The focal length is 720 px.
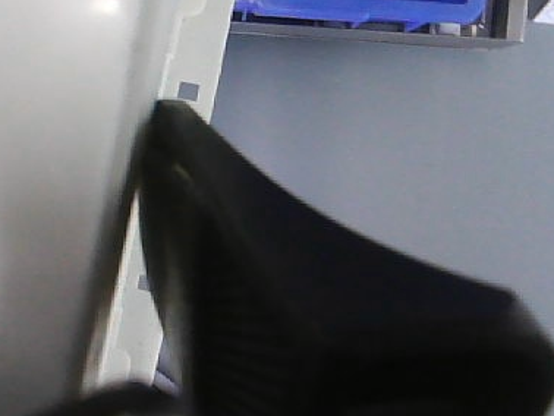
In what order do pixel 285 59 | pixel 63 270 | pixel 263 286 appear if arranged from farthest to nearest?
pixel 285 59
pixel 63 270
pixel 263 286

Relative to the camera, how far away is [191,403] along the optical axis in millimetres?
88

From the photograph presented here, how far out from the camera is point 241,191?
0.089 metres

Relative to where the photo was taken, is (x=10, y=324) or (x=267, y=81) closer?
(x=10, y=324)

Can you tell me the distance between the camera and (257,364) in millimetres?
71

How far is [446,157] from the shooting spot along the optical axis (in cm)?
101.1

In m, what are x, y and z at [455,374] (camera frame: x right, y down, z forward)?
(0.015, 0.014, 0.062)

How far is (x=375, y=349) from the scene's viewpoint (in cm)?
5.9

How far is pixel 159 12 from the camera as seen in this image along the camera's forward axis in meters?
0.094

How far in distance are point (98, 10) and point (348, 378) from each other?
0.055 meters

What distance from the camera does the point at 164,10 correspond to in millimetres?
97

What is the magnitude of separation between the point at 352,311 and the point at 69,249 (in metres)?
0.043

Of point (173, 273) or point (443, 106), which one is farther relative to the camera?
point (443, 106)

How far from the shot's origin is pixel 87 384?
0.298 feet

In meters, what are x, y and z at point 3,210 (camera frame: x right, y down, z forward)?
(-0.034, 0.000, 0.088)

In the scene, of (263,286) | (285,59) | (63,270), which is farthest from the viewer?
(285,59)

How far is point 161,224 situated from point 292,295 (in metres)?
0.044

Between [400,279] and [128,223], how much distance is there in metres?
0.048

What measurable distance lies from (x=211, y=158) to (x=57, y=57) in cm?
2.4

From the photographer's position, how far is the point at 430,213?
102.2cm

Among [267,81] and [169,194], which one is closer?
[169,194]

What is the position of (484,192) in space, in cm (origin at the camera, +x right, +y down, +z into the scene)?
(28.1, -2.1, 102.5)
